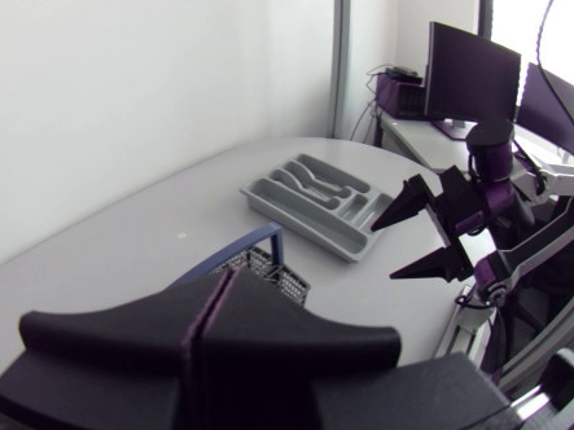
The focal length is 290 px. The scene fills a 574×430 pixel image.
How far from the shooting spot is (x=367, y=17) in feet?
4.767

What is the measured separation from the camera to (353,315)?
545 millimetres

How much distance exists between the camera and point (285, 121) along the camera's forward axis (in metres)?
1.280

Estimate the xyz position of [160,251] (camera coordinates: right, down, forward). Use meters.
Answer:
(-0.296, 0.090, 0.642)

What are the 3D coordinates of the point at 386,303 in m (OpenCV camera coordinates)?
(0.210, 0.183, 0.566)

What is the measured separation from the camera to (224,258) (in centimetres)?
35.7

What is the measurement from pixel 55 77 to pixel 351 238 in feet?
2.724

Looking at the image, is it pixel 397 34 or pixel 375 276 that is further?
pixel 397 34

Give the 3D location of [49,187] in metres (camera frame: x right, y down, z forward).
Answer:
(-0.624, -0.067, 0.591)

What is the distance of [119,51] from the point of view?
23.06 inches

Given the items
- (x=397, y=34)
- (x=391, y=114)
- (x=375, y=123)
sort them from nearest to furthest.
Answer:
(x=391, y=114), (x=375, y=123), (x=397, y=34)

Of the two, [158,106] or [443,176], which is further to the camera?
[158,106]

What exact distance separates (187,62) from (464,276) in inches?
34.36

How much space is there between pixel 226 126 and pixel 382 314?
32.16 inches

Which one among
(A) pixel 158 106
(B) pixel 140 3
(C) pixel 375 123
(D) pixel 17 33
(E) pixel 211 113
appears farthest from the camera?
(C) pixel 375 123

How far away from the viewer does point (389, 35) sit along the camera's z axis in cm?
176.6

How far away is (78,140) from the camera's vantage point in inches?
24.06

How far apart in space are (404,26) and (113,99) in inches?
84.70

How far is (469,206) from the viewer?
0.302 metres

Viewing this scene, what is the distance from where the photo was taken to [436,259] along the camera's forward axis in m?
0.317

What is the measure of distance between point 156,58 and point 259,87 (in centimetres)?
46.0

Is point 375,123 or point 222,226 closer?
point 222,226

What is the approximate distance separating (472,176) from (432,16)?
211.0 cm
